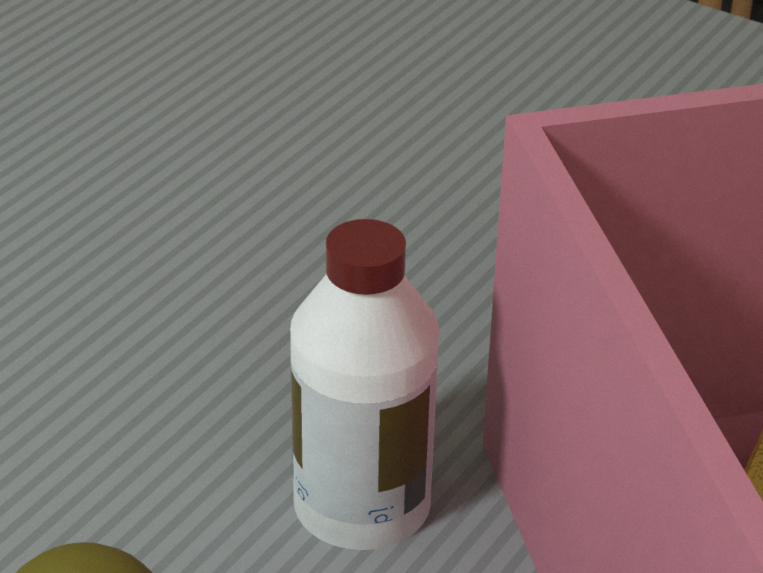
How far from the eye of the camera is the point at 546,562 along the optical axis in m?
0.693

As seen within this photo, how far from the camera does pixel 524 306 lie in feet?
2.210

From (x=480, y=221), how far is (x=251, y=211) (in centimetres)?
11.8

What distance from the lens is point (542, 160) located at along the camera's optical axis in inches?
25.12

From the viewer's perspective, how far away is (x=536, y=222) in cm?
64.3

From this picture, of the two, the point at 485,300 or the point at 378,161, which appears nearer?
the point at 485,300

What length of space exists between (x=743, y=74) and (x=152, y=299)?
0.387 meters

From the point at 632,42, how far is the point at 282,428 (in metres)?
0.392

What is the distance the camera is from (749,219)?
711mm

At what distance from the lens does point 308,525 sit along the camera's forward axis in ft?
2.368

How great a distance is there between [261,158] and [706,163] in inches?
12.52

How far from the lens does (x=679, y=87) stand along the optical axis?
1.004 meters

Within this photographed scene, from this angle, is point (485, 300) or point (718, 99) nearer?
point (718, 99)

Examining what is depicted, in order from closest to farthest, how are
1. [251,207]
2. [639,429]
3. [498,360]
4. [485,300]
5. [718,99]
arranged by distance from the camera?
[639,429] → [718,99] → [498,360] → [485,300] → [251,207]

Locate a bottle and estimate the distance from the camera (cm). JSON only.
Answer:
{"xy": [363, 393], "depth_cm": 66.4}

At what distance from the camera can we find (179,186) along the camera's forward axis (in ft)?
3.012

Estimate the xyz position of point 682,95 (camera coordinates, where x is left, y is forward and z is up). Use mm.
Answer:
(-116, 675, 73)

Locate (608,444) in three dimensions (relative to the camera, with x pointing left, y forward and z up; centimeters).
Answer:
(-7.7, 59.8, -5.4)
